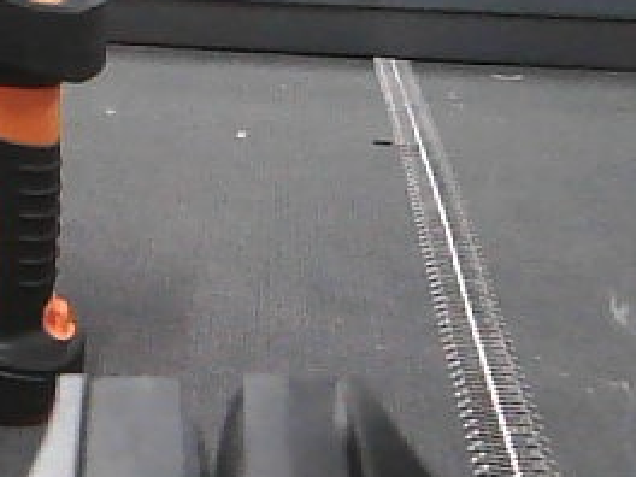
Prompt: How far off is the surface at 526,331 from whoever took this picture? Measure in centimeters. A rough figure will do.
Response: That's 52 cm.

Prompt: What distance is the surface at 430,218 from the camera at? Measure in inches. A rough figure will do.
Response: Somewhere near 25 in.

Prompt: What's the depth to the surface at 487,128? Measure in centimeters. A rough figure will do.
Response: The camera is 78 cm from the surface at 487,128.

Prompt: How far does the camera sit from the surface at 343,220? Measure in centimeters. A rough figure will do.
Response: 62 cm from the camera.

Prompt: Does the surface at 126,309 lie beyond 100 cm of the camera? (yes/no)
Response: No.

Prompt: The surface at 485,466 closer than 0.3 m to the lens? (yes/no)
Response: No.

